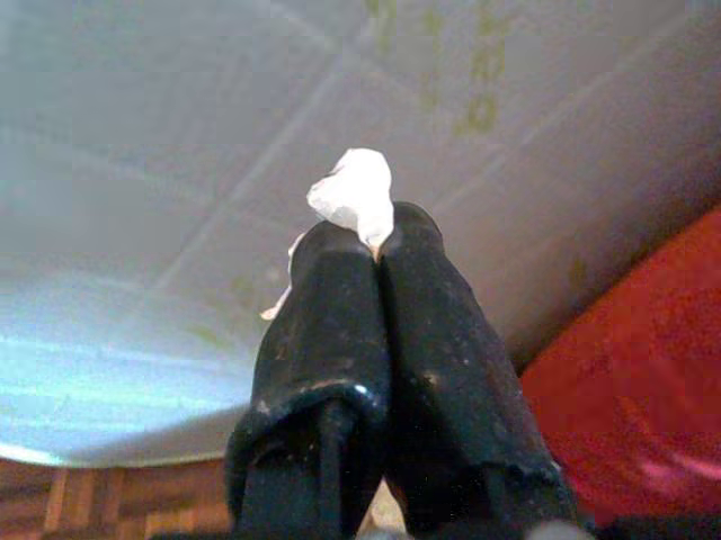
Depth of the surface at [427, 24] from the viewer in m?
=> 0.160 m
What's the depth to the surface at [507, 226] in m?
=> 0.287 m
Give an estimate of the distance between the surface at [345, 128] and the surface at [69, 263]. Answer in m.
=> 0.172 m
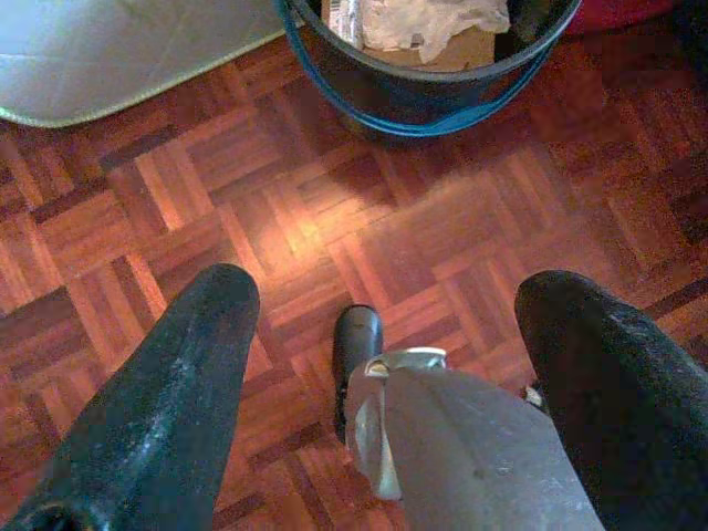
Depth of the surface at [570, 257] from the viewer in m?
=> 0.654 m
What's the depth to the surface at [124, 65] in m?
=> 0.567 m
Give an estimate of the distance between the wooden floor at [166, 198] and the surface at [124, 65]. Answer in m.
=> 0.184 m
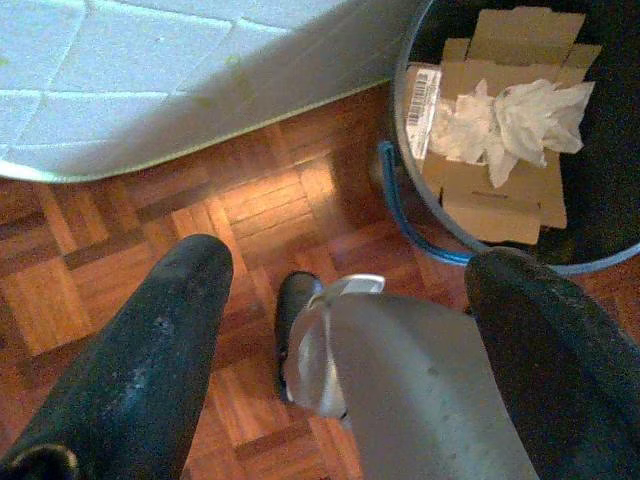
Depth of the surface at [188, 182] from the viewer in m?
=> 0.590 m
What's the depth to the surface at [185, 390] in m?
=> 0.068 m
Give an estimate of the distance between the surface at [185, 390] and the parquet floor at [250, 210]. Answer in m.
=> 0.542 m
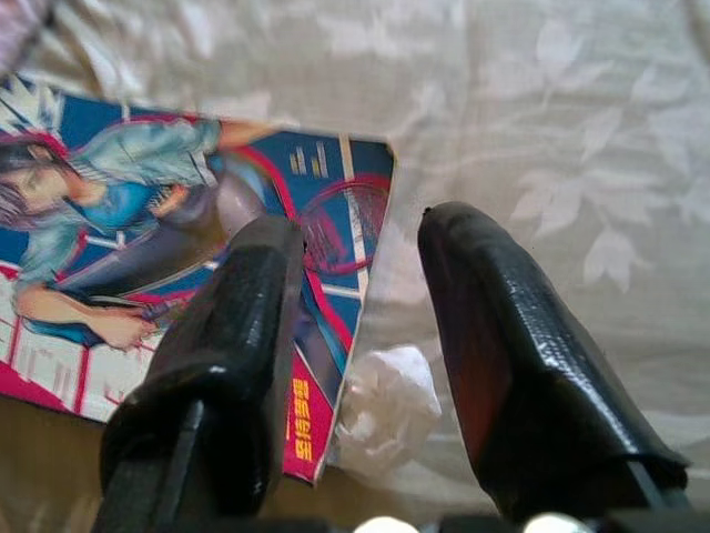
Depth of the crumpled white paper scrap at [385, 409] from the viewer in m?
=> 0.165 m
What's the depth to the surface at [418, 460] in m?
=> 0.166 m
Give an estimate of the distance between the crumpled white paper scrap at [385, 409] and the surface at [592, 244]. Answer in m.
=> 0.123 m
